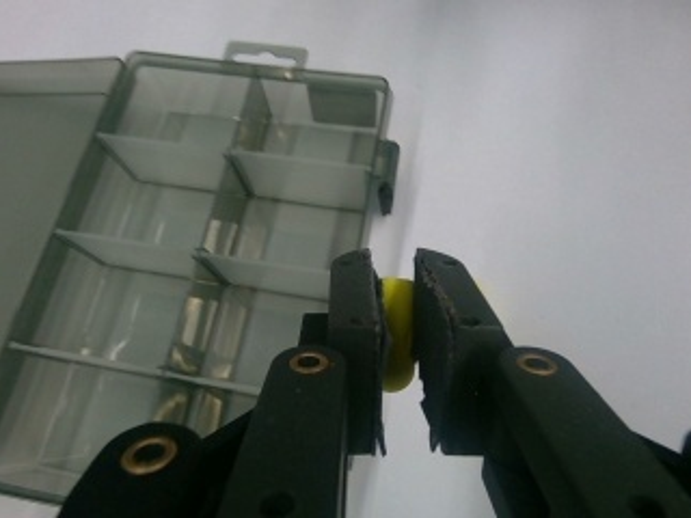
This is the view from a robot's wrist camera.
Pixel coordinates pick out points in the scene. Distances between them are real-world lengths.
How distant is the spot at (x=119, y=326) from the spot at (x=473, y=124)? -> I get 21.0 cm.
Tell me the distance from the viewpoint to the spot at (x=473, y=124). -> Around 25.5 cm.
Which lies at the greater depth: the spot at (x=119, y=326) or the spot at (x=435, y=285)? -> Looks like the spot at (x=119, y=326).
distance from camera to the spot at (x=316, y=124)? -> It's about 25.5 cm away.
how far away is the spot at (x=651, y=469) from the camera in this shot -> I'd estimate 4.9 cm.
